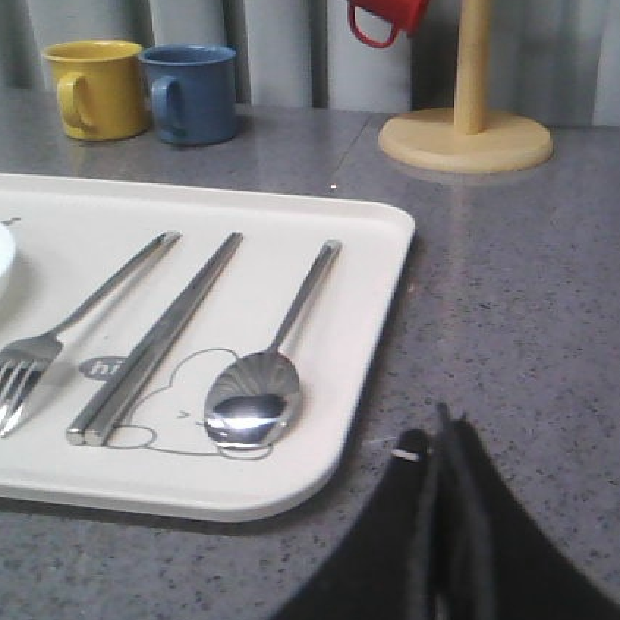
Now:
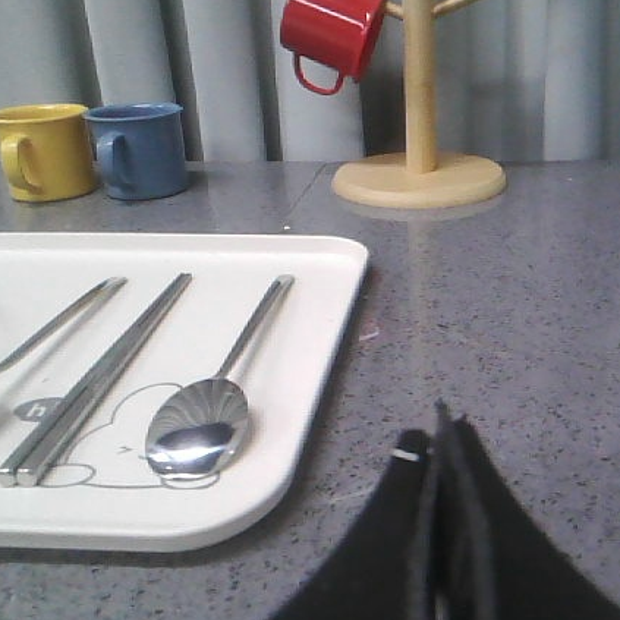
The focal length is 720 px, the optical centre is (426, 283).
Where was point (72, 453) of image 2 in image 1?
[134, 415]
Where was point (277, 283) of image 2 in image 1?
[326, 249]
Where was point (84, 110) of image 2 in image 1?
[138, 50]
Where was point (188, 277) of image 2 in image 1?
[239, 237]
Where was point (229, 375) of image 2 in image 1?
[280, 348]
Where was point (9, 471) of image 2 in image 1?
[78, 431]
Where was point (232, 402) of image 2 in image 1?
[283, 374]
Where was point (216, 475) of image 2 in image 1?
[268, 447]
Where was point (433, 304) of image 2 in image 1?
[475, 281]
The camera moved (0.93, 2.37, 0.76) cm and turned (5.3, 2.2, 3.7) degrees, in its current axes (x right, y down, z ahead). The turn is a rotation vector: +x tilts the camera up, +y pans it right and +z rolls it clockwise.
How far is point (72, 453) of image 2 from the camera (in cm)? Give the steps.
Same point in image 1: (134, 415)
Lens distortion: small
Corrected for the turn = (134, 415) rotated by (-5.3, -2.2, -3.7) degrees = (106, 508)
Parallax in y = 508 - 453 = 55 px
Pixels from centre = 508 - 283 = 225 px
Depth = (focal length · move down - pixels from centre · move ahead) / parallax = (720 · 2.37 - 225 · 0.76) / 55 = (1706.4 - 171) / 55 = 1535.4 / 55 = 27.9 cm
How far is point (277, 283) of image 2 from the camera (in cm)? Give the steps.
Same point in image 1: (326, 249)
Lens distortion: small
Corrected for the turn = (326, 249) rotated by (-5.3, -2.2, -3.7) degrees = (298, 323)
Parallax in y = 323 - 283 = 40 px
Pixels from centre = 323 - 283 = 40 px
Depth = (focal length · move down - pixels from centre · move ahead) / parallax = (720 · 2.37 - 40 · 0.76) / 40 = (1706.4 - 30.4) / 40 = 1676 / 40 = 41.9 cm
